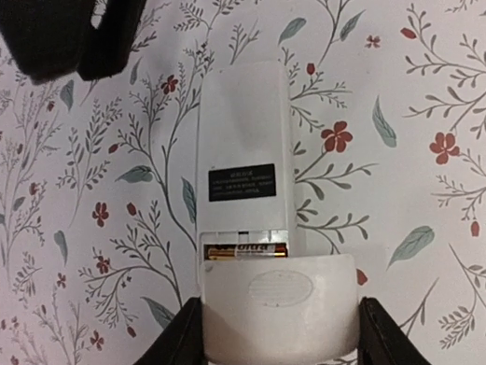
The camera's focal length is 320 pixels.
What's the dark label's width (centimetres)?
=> 1.7 cm.
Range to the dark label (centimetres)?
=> 16.3 cm.
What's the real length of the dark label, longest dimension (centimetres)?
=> 3.6 cm.
